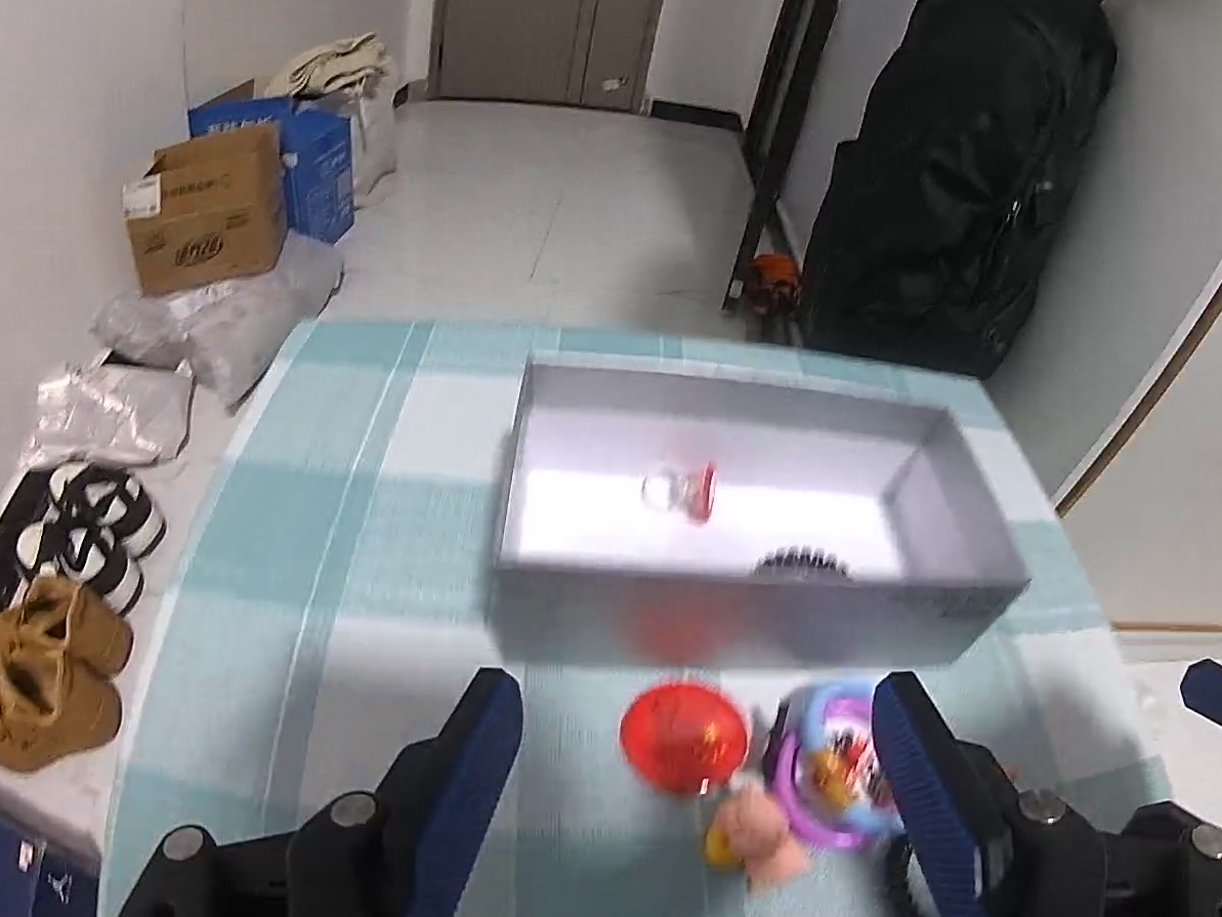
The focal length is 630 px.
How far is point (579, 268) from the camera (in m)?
1.201
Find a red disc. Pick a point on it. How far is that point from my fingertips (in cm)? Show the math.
Where the fingertips would meet: at (692, 691), depth ≈ 13.1 cm
Red disc: at (680, 733), depth ≈ 20.4 cm
Ahead = object depth - fingertip depth = 20.4 - 13.1 = 7.3 cm
Right of the fingertips ≈ -0.4 cm
Down from the fingertips ≈ 3.4 cm
Straight-line distance = sqrt(ahead^2 + right^2 + down^2) = sqrt(7.3^2 + (-0.4)^2 + 3.4^2) = 8.1 cm
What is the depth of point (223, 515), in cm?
21.6
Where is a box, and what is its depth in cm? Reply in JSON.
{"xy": [879, 488], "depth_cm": 29.9}
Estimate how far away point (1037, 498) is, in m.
0.334
